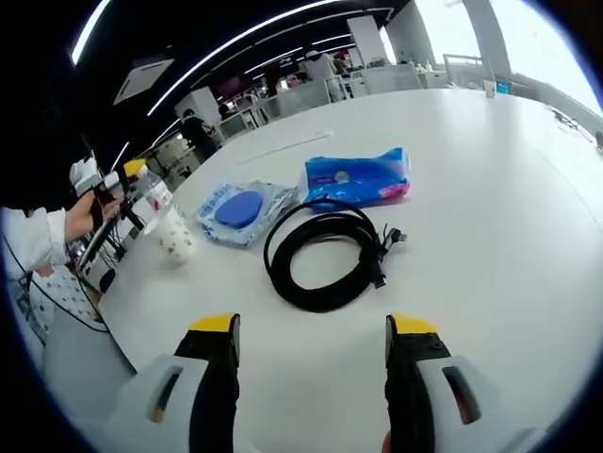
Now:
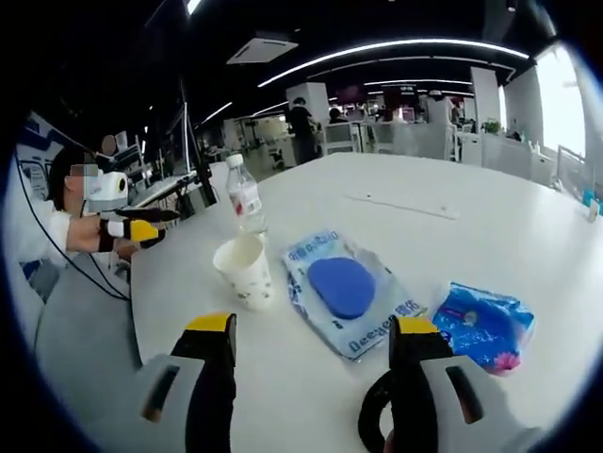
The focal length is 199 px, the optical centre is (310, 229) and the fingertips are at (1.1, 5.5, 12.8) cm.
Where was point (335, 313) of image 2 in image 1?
[237, 227]
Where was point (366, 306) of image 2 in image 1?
[257, 211]
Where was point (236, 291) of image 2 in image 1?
[165, 247]
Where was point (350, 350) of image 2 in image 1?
[250, 238]
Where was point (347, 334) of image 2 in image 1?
[246, 232]
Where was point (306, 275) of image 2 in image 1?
[214, 219]
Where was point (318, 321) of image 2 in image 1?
[226, 236]
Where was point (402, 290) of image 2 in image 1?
[279, 187]
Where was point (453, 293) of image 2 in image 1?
[310, 164]
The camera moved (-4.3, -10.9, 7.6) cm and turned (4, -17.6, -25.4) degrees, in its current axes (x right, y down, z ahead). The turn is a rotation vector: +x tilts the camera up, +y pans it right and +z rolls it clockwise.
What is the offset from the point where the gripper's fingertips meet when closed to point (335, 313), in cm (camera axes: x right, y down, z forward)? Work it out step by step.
Match in image 1: (237, 227)
Lens distortion: too large to triangulate
Depth by eye ≈ 21.5 cm
Right of the camera ≈ 2.9 cm
Down from the camera ≈ 9.8 cm
Offset = (right, down, depth) - fingertips = (2.9, 9.8, 21.5) - (1.1, 5.5, 12.8) = (1.8, 4.3, 8.7) cm
Would the fingertips close on that exact spot? no
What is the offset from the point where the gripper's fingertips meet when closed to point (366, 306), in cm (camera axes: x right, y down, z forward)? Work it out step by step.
Match in image 1: (257, 211)
Lens distortion: too large to triangulate
Depth by eye ≈ 21.2 cm
Right of the camera ≈ 6.4 cm
Down from the camera ≈ 8.9 cm
Offset = (right, down, depth) - fingertips = (6.4, 8.9, 21.2) - (1.1, 5.5, 12.8) = (5.3, 3.4, 8.4) cm
Would the fingertips close on that exact spot? no
